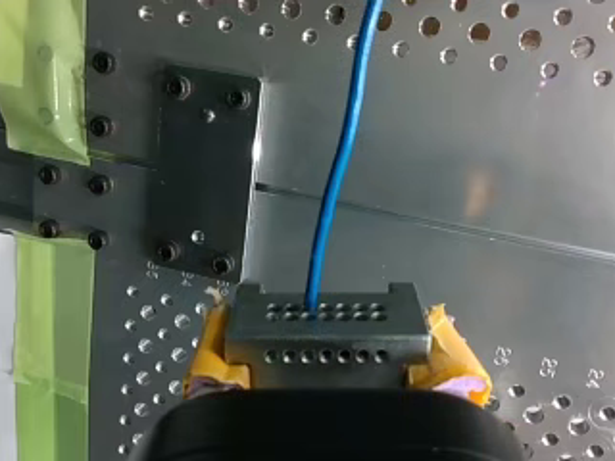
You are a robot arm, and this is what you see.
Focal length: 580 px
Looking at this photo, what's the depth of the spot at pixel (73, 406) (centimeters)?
Roughly 34.2 cm

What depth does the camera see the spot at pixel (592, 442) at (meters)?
Roughly 0.260 m

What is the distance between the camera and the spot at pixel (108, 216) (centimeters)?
Roughly 30.4 cm

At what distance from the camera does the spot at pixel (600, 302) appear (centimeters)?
Roughly 24.6 cm

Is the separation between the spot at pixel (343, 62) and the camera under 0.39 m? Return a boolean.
True

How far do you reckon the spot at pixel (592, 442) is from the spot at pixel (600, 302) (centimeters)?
Roughly 6.8 cm

